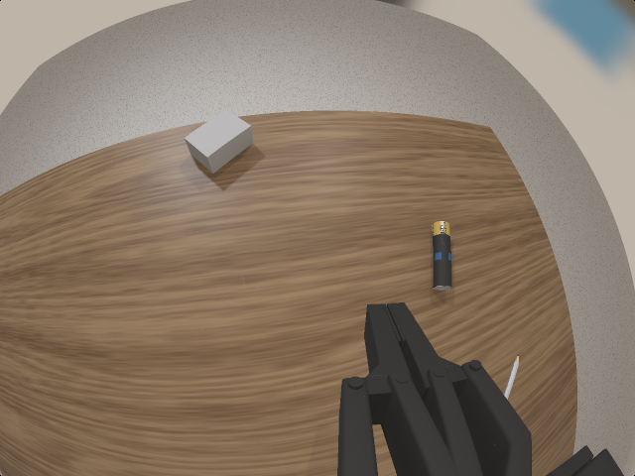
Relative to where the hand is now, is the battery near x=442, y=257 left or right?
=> right
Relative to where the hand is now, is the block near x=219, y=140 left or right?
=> left
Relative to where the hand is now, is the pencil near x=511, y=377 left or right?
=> right
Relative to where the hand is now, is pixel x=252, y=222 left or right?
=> left
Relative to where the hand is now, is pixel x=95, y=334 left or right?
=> left
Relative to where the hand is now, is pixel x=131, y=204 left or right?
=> left
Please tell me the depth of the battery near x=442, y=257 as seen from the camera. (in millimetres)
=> 205
